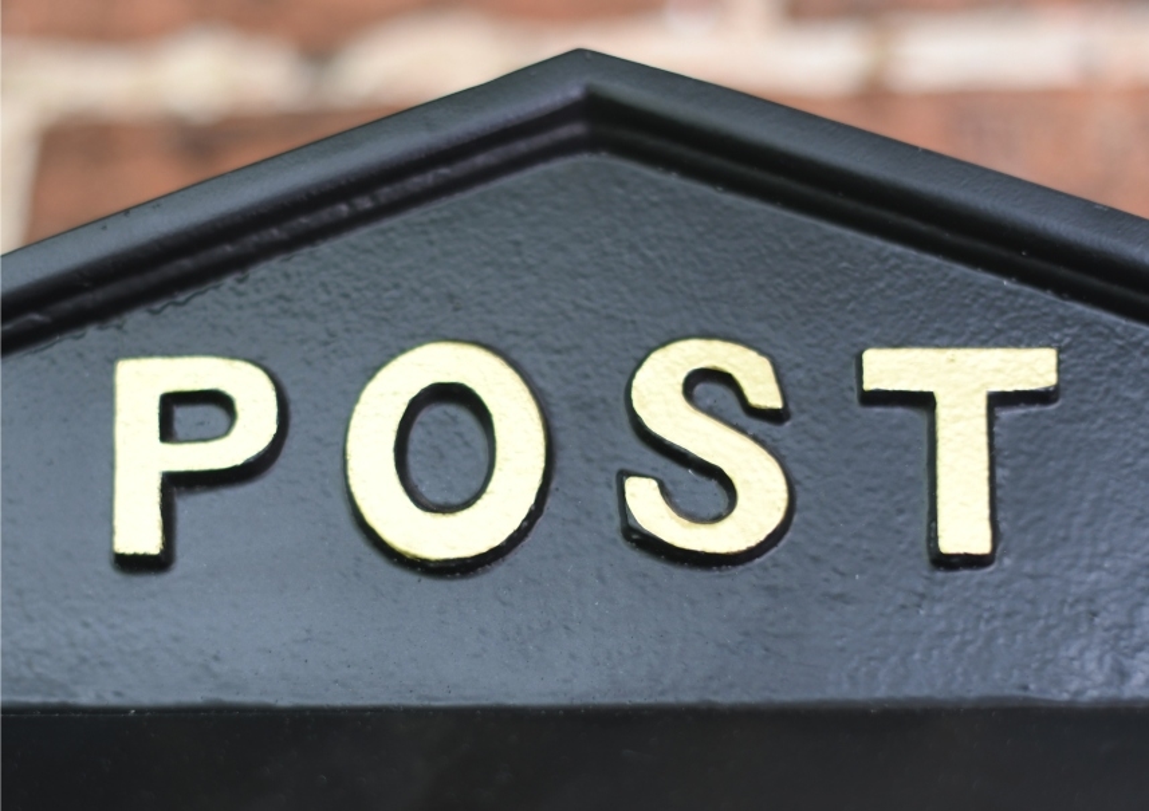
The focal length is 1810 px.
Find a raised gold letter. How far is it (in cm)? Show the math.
Pixel: (506, 463)
Edges: (441, 562), (452, 342)
Span in the image = sqrt((452 - 441)^2 + (562 - 342)^2) = 220 px
True span ≈ 3.5 cm
Distance = focal length * true span / span in the image = 1810 * 3.5 / 220 = 28.8 cm
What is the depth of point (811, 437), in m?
0.288
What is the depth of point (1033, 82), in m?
0.422
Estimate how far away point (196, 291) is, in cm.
29.8
